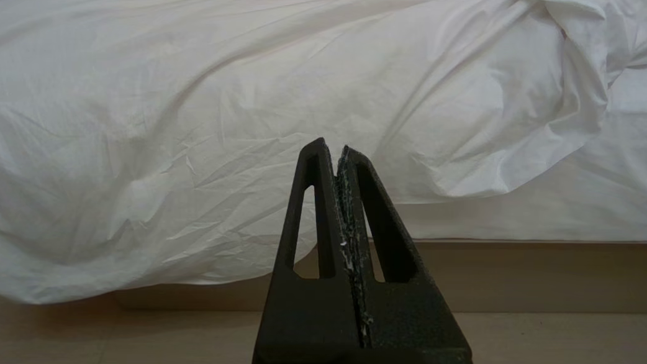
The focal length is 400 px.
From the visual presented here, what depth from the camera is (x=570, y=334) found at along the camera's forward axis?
89.4 centimetres

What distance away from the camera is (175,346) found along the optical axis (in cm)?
80.2

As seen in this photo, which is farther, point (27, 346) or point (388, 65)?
point (27, 346)

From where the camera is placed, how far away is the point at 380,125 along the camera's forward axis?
463 mm

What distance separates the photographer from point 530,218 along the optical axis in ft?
2.017

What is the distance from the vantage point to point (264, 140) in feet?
1.513

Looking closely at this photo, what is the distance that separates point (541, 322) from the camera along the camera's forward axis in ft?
2.987

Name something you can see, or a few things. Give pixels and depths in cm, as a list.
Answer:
- bed (528, 275): 83.7 cm

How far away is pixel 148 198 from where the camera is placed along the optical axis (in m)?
0.494

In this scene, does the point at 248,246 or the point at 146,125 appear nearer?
the point at 146,125

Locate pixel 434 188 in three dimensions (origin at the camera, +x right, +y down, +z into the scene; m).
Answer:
(0.139, 0.008, 0.510)

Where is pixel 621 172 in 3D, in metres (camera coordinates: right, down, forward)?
(0.416, -0.013, 0.573)

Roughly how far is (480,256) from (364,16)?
51.3 centimetres

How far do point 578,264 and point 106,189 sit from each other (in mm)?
861

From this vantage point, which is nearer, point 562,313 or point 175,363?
point 175,363

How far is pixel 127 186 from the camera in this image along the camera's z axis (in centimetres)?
49.2

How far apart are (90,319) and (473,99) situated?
851mm

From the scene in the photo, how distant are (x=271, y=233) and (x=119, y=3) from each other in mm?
407
